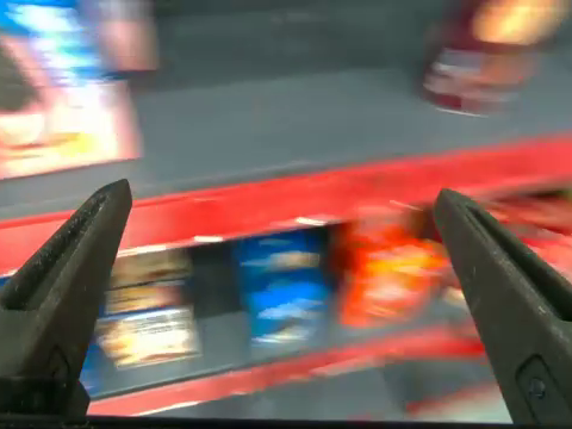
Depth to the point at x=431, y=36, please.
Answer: 440 millimetres
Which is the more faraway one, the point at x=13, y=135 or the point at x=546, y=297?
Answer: the point at x=13, y=135
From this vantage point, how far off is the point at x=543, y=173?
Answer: 352 millimetres
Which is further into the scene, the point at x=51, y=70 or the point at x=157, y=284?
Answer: the point at x=157, y=284
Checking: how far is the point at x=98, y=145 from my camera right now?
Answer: 260 millimetres
